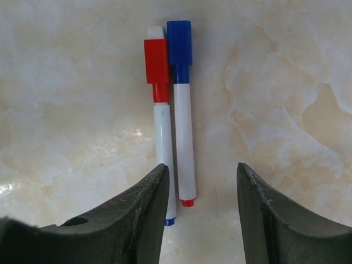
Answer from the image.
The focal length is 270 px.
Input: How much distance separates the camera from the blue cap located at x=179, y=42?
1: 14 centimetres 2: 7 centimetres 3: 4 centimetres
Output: 1
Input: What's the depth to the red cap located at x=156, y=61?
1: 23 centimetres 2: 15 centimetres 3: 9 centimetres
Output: 2
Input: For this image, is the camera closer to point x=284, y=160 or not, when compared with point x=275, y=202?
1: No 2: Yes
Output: 1
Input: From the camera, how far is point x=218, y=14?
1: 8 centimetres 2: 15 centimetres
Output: 2
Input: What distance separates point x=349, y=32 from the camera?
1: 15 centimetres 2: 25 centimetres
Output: 1
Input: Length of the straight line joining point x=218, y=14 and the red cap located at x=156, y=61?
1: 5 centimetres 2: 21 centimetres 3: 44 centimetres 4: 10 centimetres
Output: 1
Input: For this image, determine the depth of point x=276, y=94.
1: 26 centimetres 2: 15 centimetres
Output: 2
